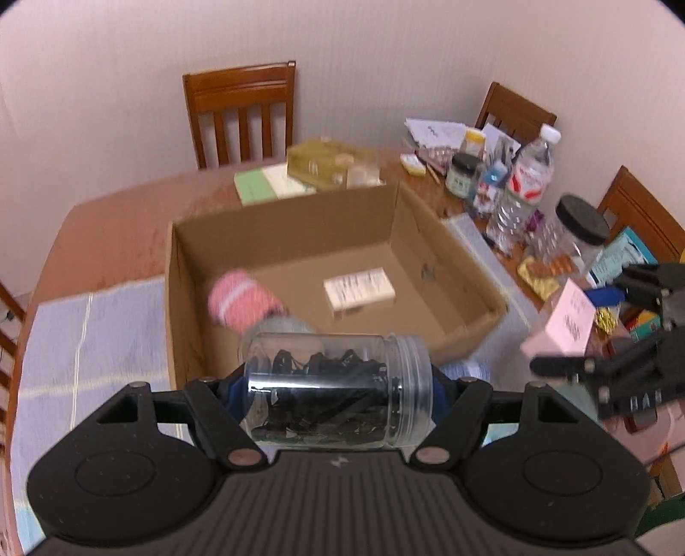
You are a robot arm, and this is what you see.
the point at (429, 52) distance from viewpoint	87 centimetres
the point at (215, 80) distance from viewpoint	75 centimetres
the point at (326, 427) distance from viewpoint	11 centimetres
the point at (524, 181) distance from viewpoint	36 centimetres
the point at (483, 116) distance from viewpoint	107 centimetres
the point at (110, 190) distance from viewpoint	88 centimetres
